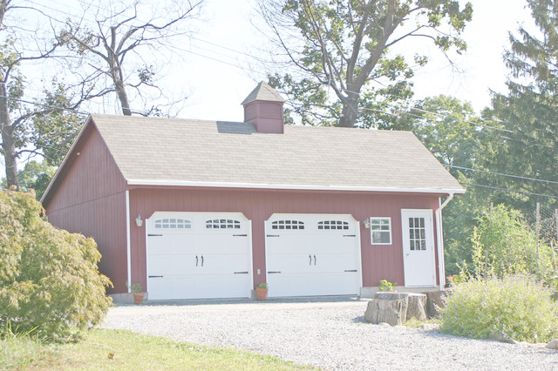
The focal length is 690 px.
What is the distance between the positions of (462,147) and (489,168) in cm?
1447

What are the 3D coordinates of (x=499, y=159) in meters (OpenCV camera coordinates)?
(9.49, -1.11, 29.75)

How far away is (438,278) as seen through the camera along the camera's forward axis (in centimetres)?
1741

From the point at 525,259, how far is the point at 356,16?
55.0 ft

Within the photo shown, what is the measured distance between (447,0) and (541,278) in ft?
60.3

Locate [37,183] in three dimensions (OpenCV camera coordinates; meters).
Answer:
(-9.25, -0.08, 26.48)

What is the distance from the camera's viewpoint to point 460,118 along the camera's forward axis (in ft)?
131

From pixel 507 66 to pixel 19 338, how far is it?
2501cm

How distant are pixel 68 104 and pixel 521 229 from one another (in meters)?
17.2

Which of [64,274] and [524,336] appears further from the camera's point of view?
[524,336]

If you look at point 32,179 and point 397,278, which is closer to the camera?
point 397,278

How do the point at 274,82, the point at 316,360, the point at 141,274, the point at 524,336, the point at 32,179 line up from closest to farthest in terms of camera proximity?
the point at 316,360, the point at 524,336, the point at 141,274, the point at 274,82, the point at 32,179

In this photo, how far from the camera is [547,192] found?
28297 millimetres

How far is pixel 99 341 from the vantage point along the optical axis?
7.92 meters

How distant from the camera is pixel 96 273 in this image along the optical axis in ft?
26.7

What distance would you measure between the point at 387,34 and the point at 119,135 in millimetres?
16846

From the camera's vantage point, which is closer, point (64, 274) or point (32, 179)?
point (64, 274)

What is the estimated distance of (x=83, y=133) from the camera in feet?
56.3

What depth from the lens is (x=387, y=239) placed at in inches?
668

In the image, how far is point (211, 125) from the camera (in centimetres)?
1781

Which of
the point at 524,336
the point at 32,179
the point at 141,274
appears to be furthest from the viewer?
the point at 32,179

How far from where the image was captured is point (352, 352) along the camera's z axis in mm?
7492

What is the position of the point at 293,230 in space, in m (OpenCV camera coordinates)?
(0.34, 1.05, 16.08)
